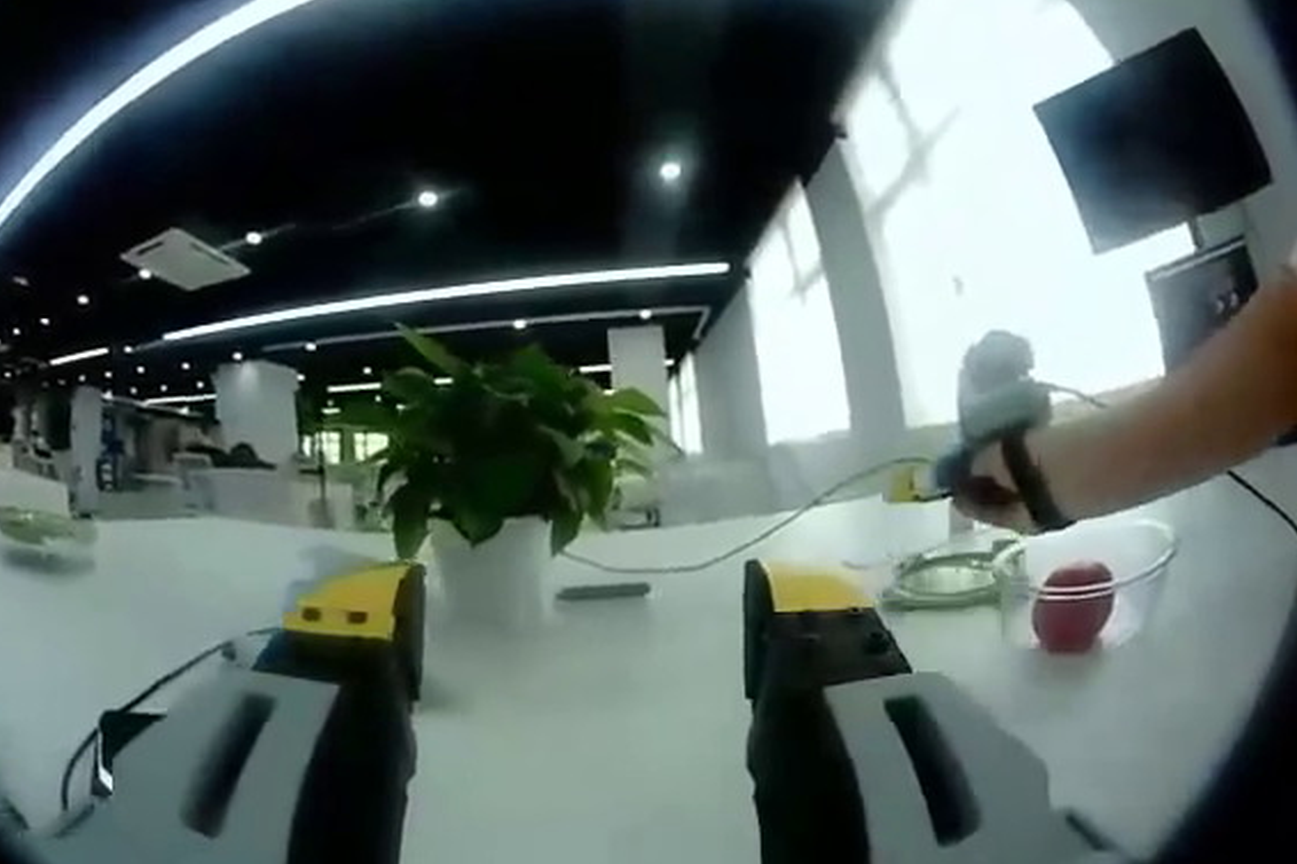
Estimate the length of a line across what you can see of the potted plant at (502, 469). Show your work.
True span: about 25.0 cm
Edges: (382, 382), (581, 526)
Span in the image = sqrt((581 - 382)^2 + (526 - 382)^2) = 246 px
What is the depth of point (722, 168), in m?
3.164
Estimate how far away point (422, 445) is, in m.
0.450
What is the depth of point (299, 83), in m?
2.029
